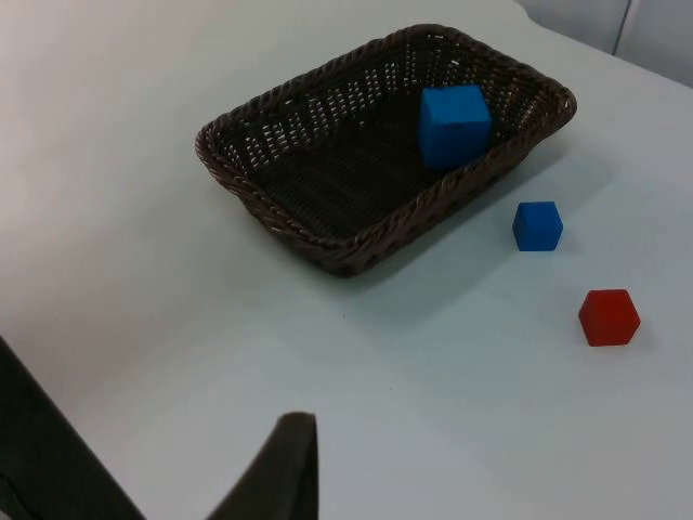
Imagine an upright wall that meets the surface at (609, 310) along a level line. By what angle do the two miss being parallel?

80°

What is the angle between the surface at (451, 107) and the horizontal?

2°

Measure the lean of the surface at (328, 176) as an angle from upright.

90°

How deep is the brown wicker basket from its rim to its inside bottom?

57 mm

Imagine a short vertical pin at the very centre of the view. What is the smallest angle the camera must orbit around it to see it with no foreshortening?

47°

